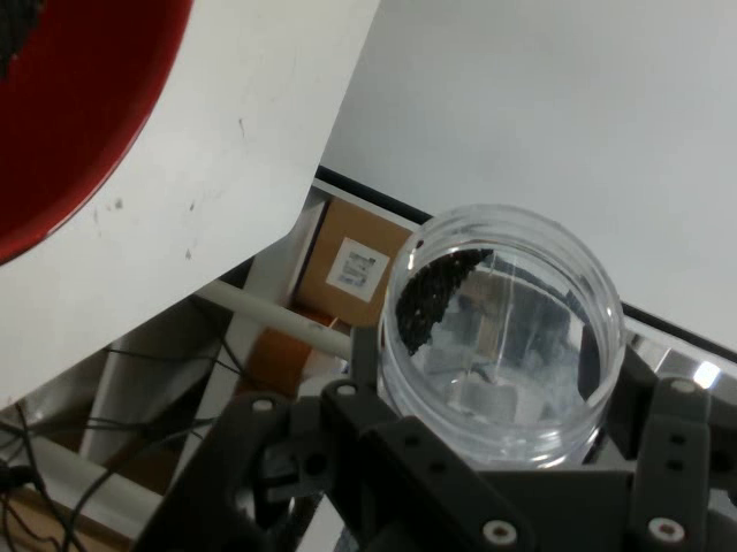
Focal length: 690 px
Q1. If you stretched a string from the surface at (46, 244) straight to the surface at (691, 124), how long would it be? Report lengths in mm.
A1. Around 874 mm, point to point.

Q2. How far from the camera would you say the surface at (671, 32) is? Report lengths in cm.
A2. Estimated at 90.2 cm.

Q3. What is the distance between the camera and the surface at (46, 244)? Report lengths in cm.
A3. The camera is 33.3 cm from the surface at (46, 244).

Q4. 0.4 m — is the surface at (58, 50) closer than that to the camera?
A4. yes

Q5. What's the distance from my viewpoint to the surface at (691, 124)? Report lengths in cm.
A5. It's 95.2 cm away.

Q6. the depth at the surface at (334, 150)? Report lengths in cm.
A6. It's roughly 112.7 cm from the lens.

